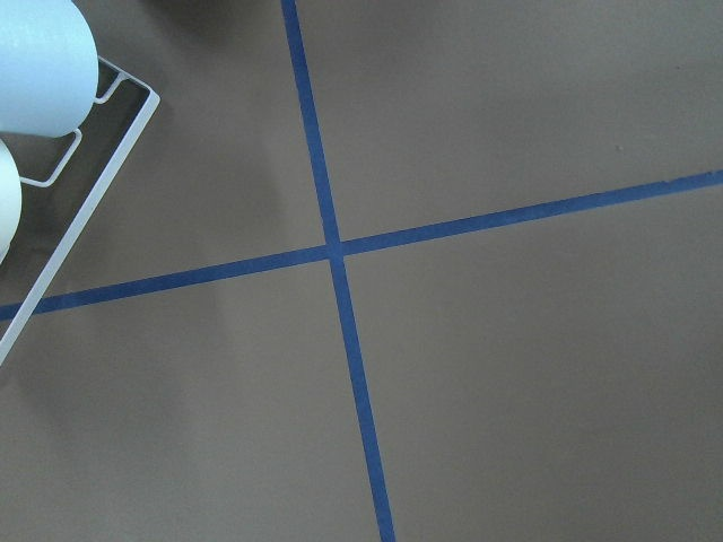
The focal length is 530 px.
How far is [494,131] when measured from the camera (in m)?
0.361

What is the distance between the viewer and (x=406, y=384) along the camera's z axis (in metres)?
0.355

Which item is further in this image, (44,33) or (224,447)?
(224,447)

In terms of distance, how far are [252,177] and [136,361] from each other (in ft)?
0.483

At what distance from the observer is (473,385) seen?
1.166ft

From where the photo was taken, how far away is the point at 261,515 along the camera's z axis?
1.153 ft

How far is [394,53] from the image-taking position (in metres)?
0.363

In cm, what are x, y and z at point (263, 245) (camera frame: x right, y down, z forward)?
(-6.7, -1.9, 35.8)

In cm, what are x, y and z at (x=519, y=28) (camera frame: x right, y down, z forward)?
(10.9, -17.0, 36.4)

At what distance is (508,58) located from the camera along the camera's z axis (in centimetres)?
36.3

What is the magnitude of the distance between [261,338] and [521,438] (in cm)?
18.8

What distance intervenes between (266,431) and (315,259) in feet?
0.397

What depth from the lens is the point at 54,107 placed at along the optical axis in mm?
259

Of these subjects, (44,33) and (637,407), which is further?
(637,407)

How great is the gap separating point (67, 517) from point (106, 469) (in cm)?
4.2

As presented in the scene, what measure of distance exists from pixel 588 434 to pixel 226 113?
0.329 meters

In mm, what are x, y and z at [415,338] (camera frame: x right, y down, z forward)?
(36, 44, 356)

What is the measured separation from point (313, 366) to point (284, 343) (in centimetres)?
2.5

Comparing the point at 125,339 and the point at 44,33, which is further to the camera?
the point at 125,339

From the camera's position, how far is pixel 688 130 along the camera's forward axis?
0.362m

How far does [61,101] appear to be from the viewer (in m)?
0.259
